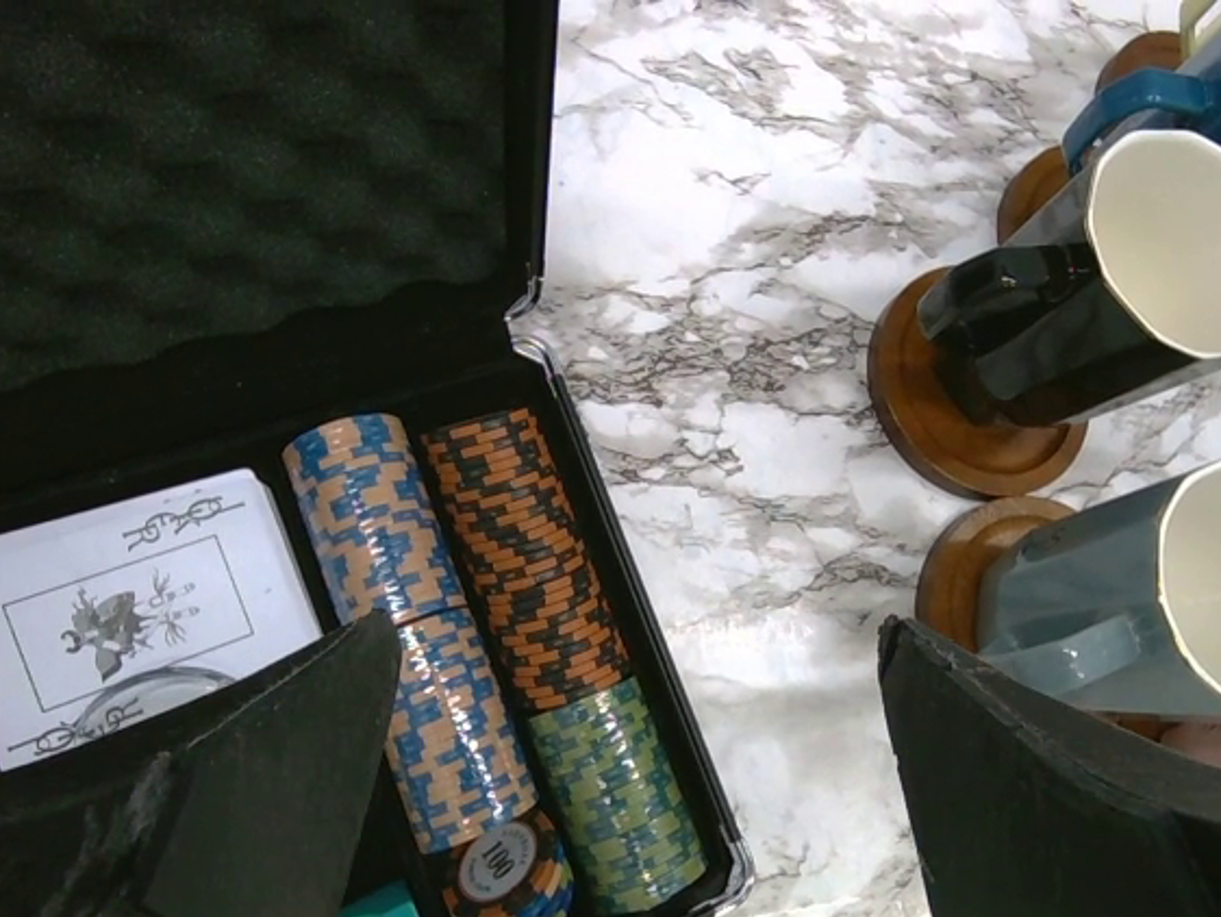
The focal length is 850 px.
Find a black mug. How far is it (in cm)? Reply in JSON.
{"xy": [1148, 281], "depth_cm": 27.7}
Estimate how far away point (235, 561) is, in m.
0.265
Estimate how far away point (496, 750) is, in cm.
26.0
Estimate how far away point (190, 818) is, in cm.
8.5
